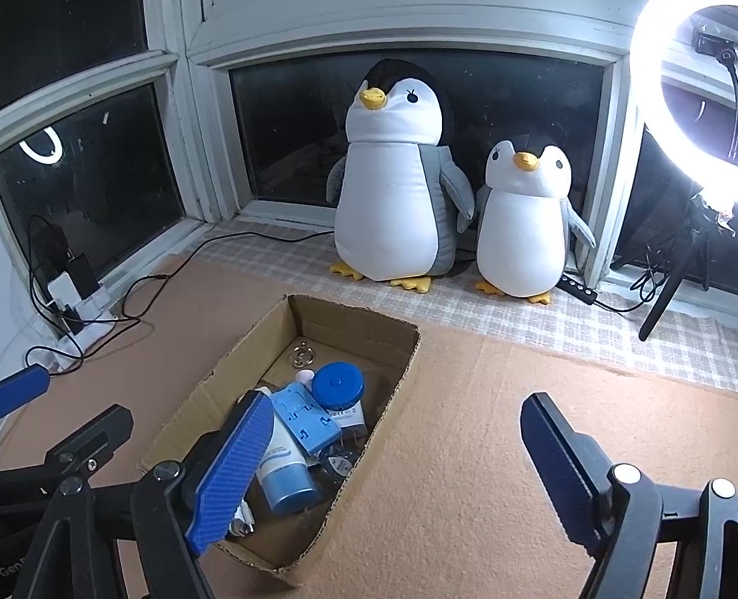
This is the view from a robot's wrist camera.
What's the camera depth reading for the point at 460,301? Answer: Roughly 483 mm.
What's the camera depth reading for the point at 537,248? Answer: Roughly 411 mm.
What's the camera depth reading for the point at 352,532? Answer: Roughly 266 mm.
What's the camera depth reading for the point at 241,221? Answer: Roughly 729 mm.
